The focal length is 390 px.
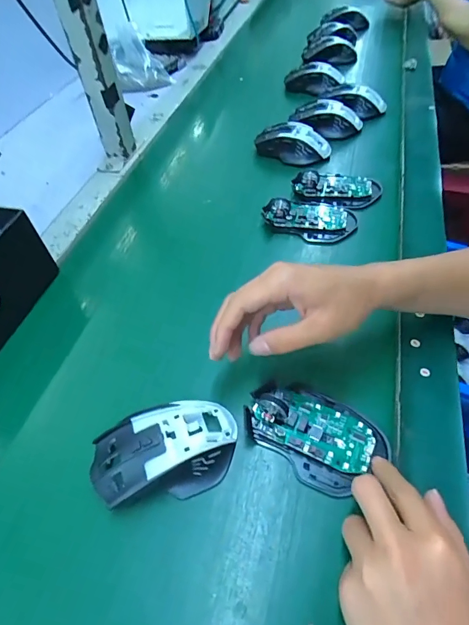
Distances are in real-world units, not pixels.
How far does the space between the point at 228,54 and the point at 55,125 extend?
1.822ft

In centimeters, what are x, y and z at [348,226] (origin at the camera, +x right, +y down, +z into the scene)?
(14.0, -10.6, 48.3)

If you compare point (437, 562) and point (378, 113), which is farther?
point (378, 113)

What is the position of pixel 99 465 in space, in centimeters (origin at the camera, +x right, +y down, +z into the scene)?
(-10.5, 11.9, 30.6)

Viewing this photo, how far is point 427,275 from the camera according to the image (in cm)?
32.7

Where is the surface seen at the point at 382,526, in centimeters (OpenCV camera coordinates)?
(8.9, 12.9, 23.6)

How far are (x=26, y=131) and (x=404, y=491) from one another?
0.84 meters

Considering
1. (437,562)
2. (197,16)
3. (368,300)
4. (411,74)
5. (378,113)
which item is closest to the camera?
(437,562)

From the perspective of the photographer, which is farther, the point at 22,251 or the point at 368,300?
the point at 22,251

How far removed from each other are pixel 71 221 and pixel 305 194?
323mm

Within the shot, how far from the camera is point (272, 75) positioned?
112.0 centimetres

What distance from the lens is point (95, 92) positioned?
21.80 inches

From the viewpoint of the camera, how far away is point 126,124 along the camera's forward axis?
609 mm

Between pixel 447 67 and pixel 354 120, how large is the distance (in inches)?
22.23

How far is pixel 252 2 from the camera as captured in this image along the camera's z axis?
115.1 cm

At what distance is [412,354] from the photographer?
371 mm

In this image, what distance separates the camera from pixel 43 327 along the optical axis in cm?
47.9

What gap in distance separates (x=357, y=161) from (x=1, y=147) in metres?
0.61

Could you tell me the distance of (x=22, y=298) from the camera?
16.68 inches

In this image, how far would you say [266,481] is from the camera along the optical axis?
30.7 centimetres

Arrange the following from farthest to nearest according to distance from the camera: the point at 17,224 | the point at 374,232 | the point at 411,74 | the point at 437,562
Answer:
the point at 411,74 > the point at 374,232 > the point at 17,224 > the point at 437,562

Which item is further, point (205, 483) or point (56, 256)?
point (56, 256)

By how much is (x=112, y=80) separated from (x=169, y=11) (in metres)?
0.54
